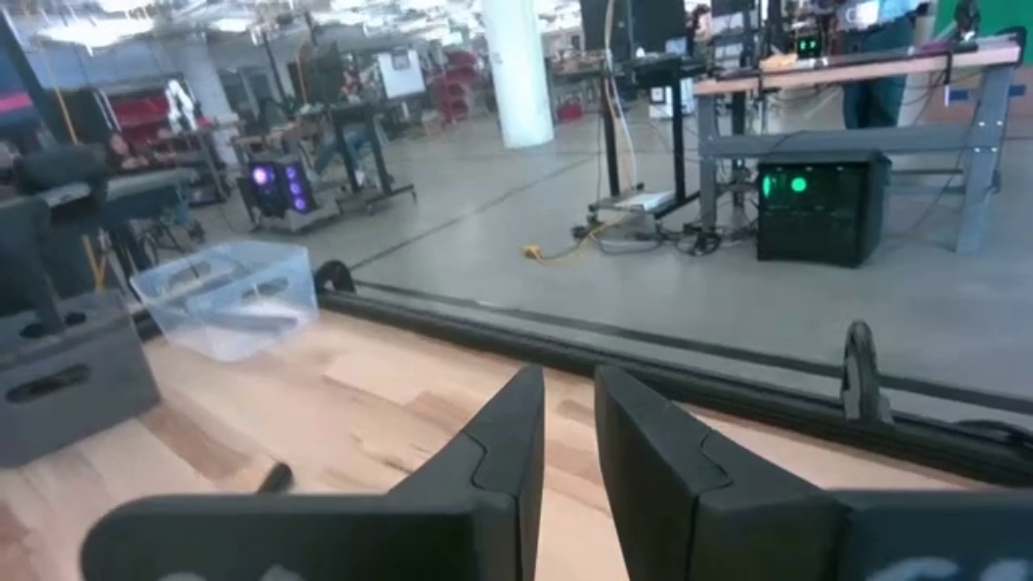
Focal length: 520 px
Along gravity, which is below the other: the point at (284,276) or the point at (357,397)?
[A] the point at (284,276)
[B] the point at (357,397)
[B]
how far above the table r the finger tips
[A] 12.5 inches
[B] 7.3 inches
[B]
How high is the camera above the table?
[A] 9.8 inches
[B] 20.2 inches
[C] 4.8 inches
[A]
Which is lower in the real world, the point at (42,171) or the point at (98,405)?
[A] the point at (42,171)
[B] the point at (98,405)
[B]
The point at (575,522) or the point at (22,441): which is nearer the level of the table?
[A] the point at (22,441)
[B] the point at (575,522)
[B]
